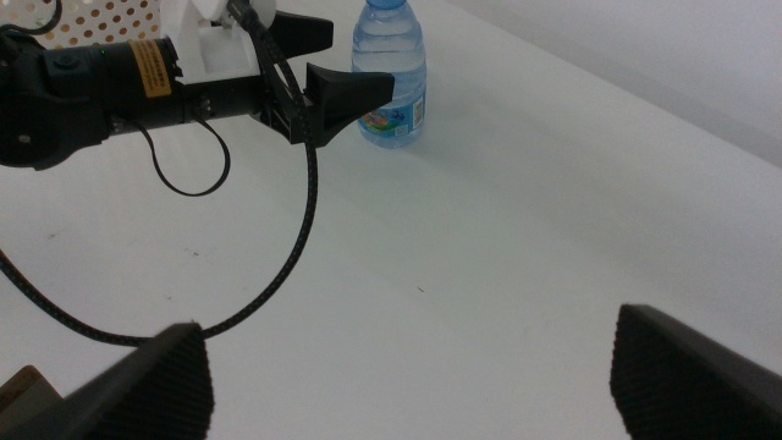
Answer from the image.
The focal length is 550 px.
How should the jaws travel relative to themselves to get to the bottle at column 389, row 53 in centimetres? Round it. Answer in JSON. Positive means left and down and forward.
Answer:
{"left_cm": 1, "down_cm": -5, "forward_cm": 37}
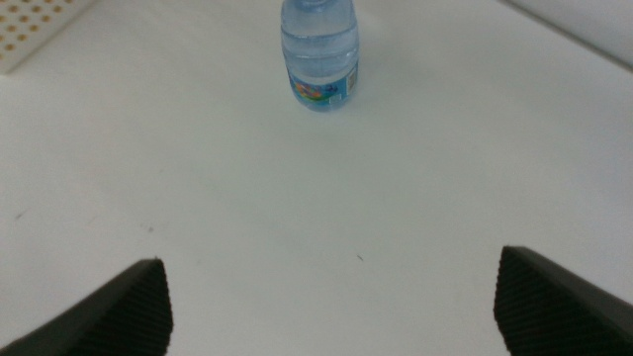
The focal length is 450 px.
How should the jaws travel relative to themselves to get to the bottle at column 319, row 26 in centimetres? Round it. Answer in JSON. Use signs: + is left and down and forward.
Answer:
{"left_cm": 0, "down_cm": -6, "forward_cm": 26}
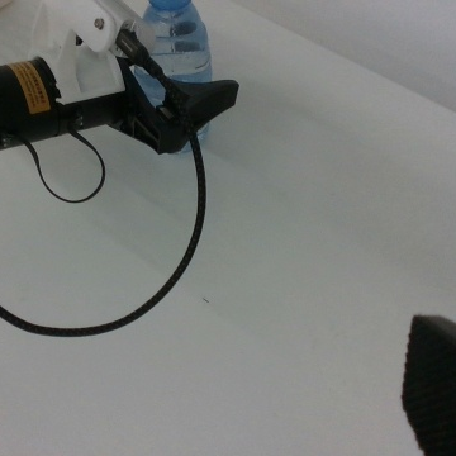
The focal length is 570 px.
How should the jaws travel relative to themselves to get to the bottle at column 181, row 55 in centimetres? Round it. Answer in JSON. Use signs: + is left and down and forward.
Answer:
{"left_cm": 0, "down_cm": -5, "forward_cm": 37}
